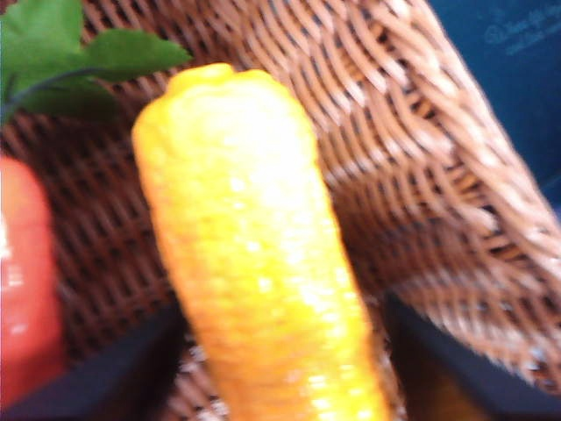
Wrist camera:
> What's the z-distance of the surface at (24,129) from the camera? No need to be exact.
13 centimeters
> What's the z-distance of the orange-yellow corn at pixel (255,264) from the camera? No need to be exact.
9 centimeters
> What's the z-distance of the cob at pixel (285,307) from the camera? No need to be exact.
9 centimeters
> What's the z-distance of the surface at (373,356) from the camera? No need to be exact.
10 centimeters
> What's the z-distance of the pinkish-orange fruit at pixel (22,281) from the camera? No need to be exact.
9 centimeters
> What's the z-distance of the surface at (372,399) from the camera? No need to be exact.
10 centimeters
